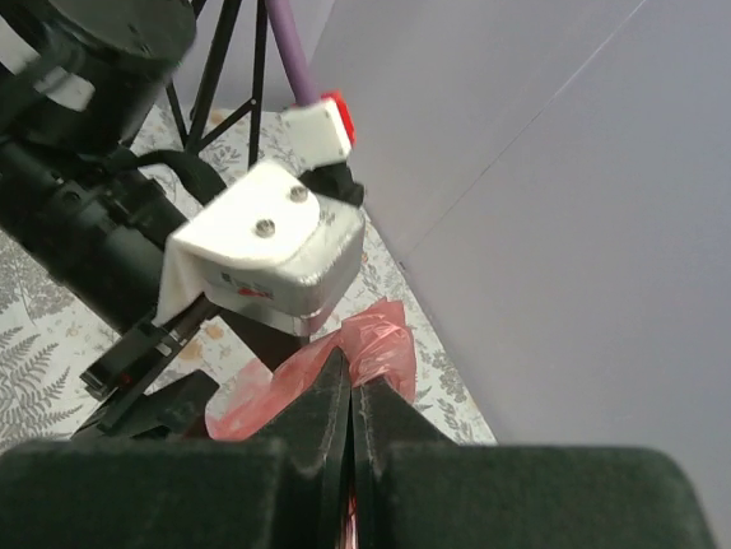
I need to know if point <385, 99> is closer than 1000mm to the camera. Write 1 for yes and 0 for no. 1
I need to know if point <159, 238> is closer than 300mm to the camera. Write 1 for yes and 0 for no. 1
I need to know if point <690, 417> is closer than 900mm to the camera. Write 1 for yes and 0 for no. 1
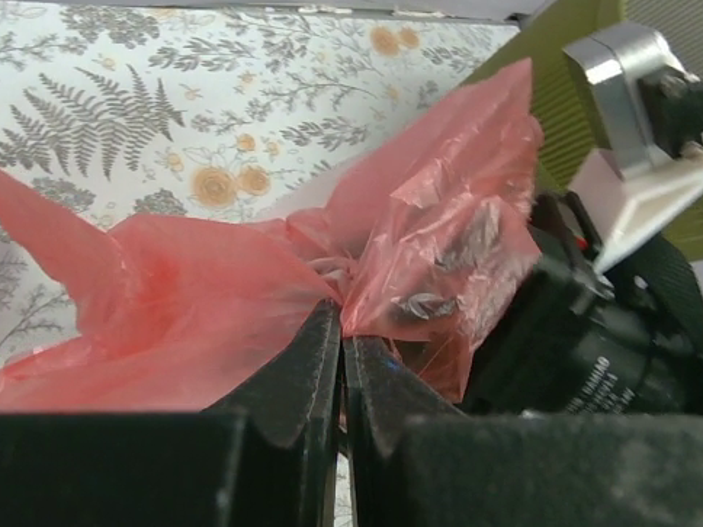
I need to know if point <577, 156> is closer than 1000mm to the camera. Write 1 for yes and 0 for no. 1
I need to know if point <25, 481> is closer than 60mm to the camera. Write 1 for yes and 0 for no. 1
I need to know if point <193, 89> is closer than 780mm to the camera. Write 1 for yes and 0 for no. 1
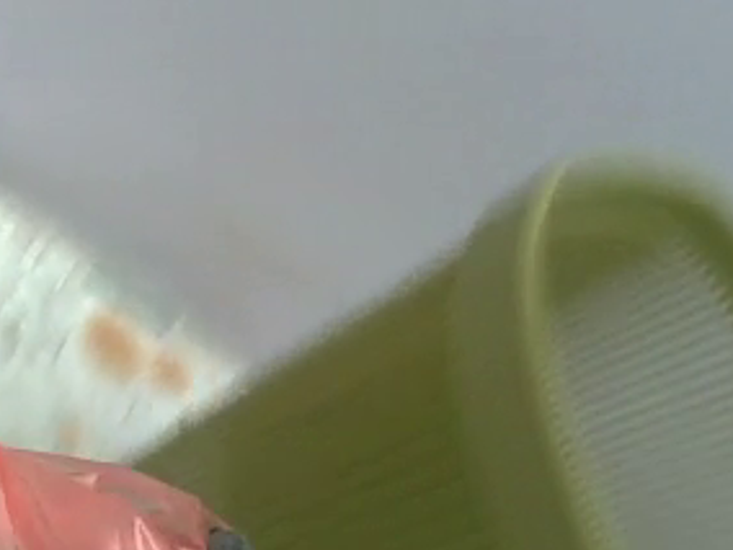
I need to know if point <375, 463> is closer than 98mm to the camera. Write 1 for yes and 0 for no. 0
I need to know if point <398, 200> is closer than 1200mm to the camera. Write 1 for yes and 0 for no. 1
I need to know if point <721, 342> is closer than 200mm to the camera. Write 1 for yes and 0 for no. 0
